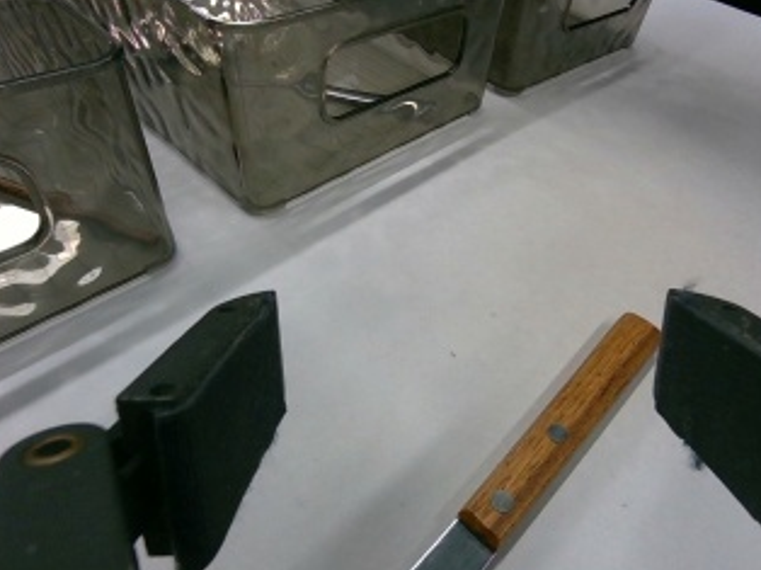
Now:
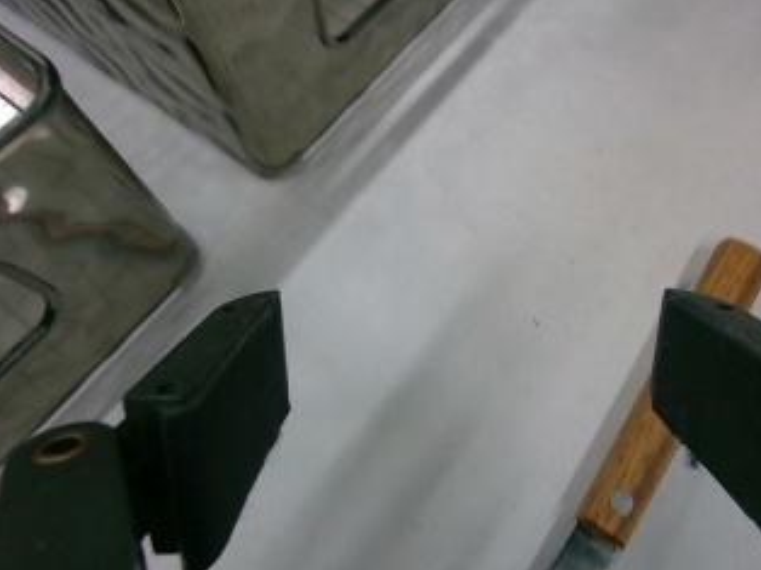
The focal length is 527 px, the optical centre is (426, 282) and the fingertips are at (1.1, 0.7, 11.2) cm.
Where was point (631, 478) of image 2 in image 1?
[514, 481]
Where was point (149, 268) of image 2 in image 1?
[126, 251]
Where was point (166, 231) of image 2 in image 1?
[156, 227]
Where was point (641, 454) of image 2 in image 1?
[526, 463]
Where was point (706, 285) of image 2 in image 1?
[604, 342]
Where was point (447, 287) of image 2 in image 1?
[381, 315]
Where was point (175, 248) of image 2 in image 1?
[158, 243]
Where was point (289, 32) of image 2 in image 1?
[296, 98]
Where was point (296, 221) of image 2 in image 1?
[266, 248]
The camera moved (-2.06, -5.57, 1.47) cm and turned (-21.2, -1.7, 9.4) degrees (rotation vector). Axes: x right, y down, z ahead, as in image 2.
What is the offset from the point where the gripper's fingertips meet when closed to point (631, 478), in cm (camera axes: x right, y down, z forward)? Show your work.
Same point in image 1: (514, 481)
Lens distortion: small
Without the rotation = (514, 481) rotated by (21.2, 1.7, -9.4) degrees = (539, 262)
Shift in y = 262 - 478 = -216 px
Pixels from centre = 262 - 282 = -20 px
Depth = (focal length * move down - pixels from centre * move ahead) / shift = (527 * (-5.57) - (-20) * 1.47) / (-216) = (-2935.39 - (-29.4)) / (-216) = -2905.99 / (-216) = 13.5 cm
Right of the camera = (x - centre x) * depth / focal length = (631 - 426) * 13.5 / 527 = 5.3 cm
Down from the camera = (y - centre y) * depth / focal length = (478 - 282) * 13.5 / 527 = 5.0 cm
Offset = (right, down, depth) - fingertips = (5.3, 5.0, 13.5) - (1.1, 0.7, 11.2) = (4.2, 4.3, 2.3) cm
Is that point where the fingertips would close? no
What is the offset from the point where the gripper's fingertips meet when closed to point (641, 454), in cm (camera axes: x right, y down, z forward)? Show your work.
Same point in image 1: (526, 463)
Lens distortion: small
Without the rotation = (526, 463) rotated by (21.2, 1.7, -9.4) degrees = (549, 244)
Shift in y = 244 - 454 = -210 px
Pixels from centre = 244 - 282 = -38 px
Depth = (focal length * move down - pixels from centre * move ahead) / shift = (527 * (-5.57) - (-38) * 1.47) / (-210) = (-2935.39 - (-55.86)) / (-210) = -2879.53 / (-210) = 13.7 cm
Right of the camera = (x - centre x) * depth / focal length = (641 - 426) * 13.7 / 527 = 5.6 cm
Down from the camera = (y - centre y) * depth / focal length = (454 - 282) * 13.7 / 527 = 4.5 cm
Offset = (right, down, depth) - fingertips = (5.6, 4.5, 13.7) - (1.1, 0.7, 11.2) = (4.5, 3.8, 2.5) cm
Is that point where the fingertips would close? no
